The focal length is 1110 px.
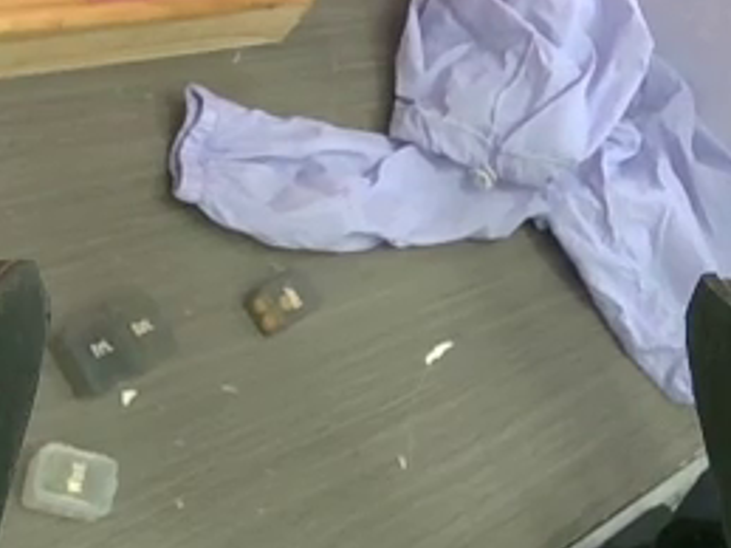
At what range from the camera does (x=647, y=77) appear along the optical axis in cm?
94.0

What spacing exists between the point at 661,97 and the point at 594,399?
0.894ft

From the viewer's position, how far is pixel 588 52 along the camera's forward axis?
33.79 inches

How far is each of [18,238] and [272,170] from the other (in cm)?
17.2

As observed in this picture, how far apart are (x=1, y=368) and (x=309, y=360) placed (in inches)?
22.02

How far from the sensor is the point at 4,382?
5.33 inches

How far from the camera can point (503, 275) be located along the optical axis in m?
0.84

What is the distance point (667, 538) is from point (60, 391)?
35.8 centimetres

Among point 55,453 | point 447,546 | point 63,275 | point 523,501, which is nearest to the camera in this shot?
point 55,453

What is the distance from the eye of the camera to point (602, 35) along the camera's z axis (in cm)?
86.2

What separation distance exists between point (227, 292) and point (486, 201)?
24.1 cm

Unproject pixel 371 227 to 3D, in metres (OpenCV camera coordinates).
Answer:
(0.004, -0.032, 0.729)

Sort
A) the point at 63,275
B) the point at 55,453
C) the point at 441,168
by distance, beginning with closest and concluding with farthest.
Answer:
the point at 55,453
the point at 63,275
the point at 441,168

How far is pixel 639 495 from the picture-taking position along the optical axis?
0.82m

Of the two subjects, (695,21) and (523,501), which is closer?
(523,501)

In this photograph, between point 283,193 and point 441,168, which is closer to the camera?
point 283,193

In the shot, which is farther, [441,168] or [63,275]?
[441,168]

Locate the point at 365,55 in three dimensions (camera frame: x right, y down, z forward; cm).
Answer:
(0.0, -17.1, 85.3)

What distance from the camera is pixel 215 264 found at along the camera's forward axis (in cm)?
68.1

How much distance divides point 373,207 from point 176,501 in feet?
0.79

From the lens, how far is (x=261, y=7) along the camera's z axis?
729 mm

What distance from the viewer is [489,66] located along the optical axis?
0.84 metres

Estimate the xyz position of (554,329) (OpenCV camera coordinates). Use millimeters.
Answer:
(143, 40, 847)
